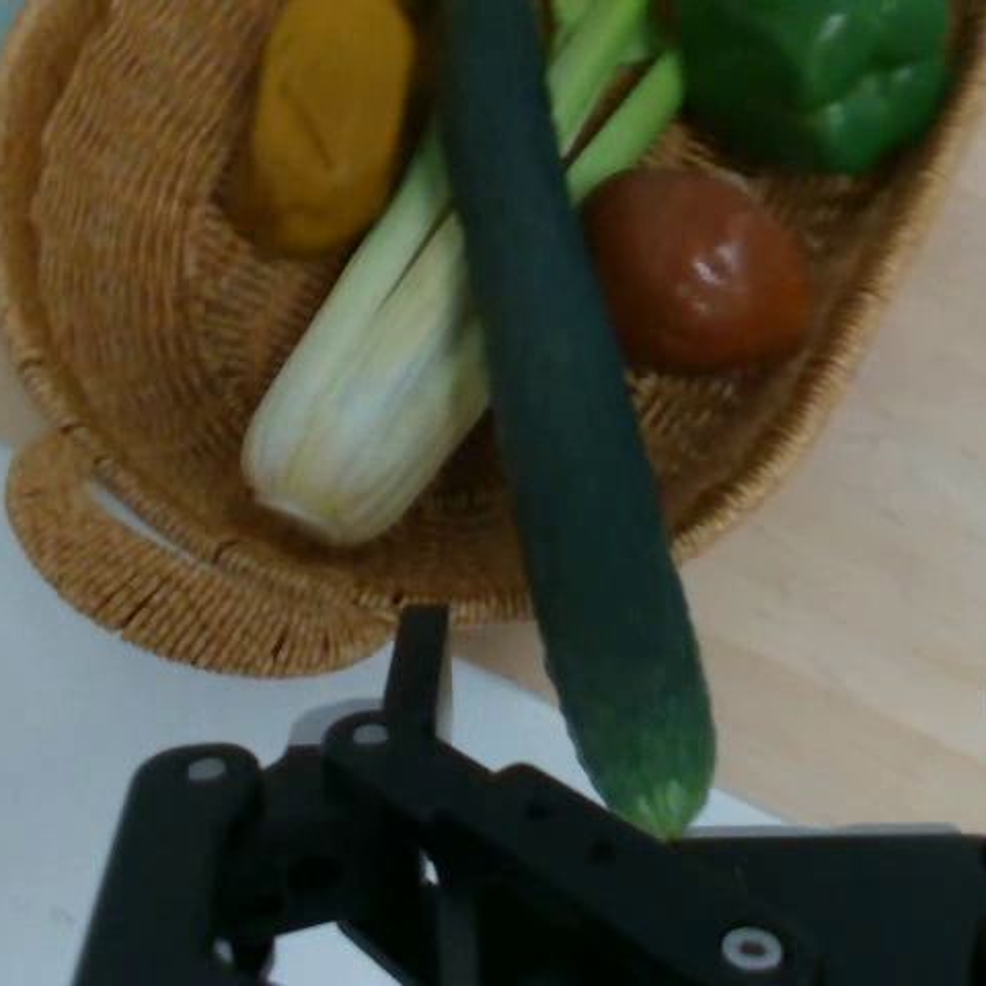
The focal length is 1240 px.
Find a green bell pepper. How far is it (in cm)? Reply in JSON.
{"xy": [816, 72], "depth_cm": 37.2}
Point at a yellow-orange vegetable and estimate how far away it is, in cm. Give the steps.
Location: (323, 114)
Edge pixels: (256, 106), (402, 142)
Size in the image = sqrt((402 - 256)^2 + (142 - 106)^2) = 150 px
Actual size ≈ 4.5 cm
Depth = focal length * actual size / size in the image = 1240 * 4.5 / 150 = 37.2 cm
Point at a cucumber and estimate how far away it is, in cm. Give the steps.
Location: (570, 432)
Edge pixels: (495, 433), (629, 400)
Size in the image = sqrt((629 - 495)^2 + (433 - 400)^2) = 138 px
Actual size ≈ 3.7 cm
Depth = focal length * actual size / size in the image = 1240 * 3.7 / 138 = 33.2 cm
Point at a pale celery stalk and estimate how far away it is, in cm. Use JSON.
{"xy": [383, 391], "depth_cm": 37.5}
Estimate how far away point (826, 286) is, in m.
0.401
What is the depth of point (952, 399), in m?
0.445
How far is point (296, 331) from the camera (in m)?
0.422
